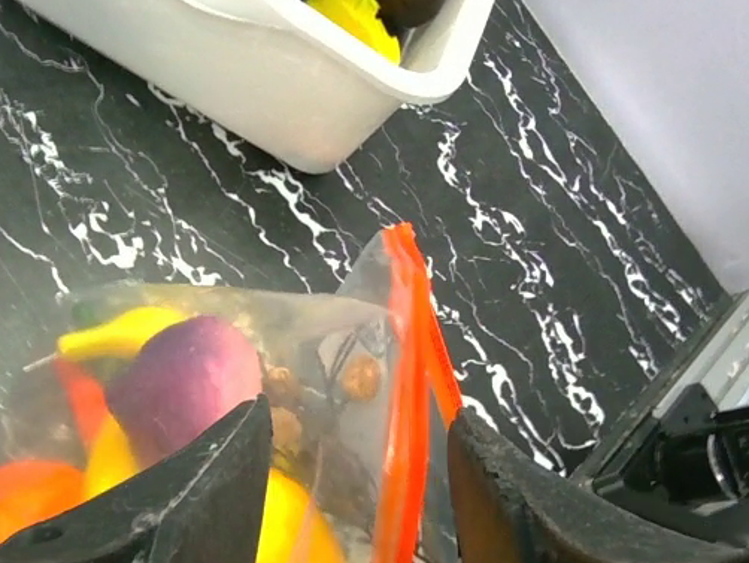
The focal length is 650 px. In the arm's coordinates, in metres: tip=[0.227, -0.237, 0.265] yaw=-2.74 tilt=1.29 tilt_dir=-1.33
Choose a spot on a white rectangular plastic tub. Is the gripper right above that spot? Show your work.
White rectangular plastic tub: at (237, 50)
Where the gripper would land: (147, 521)
Error right in the image ≈ 0.002 m
Error up in the image ≈ 0.256 m
Image right, in the arm's axes = (cos(yaw), sin(yaw)) = (cos(-2.74), sin(-2.74)) = (-0.920, -0.391)
Image up, in the arm's axes = (-sin(yaw), cos(yaw)) = (0.391, -0.920)
Move = error right × image right + error up × image up = 0.002 × (-0.920, -0.391) + 0.256 × (0.391, -0.920) = (0.098, -0.236) m
Goal = tip + move = (0.227, -0.237) + (0.098, -0.236) = (0.325, -0.473) m
Length of the move = √(0.098² + (-0.236)²) = 0.256 m
Lined up (within 0.02 m)? 0.256 ≥ 0.02, so no
